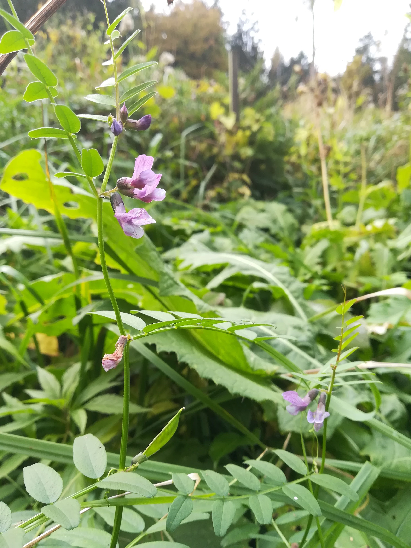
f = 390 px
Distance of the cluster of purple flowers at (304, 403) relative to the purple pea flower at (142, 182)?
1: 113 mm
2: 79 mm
1
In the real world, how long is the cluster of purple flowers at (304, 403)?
21 mm
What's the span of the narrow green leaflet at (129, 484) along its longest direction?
17 mm
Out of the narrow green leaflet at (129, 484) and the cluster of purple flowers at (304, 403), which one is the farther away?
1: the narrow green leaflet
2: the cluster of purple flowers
2
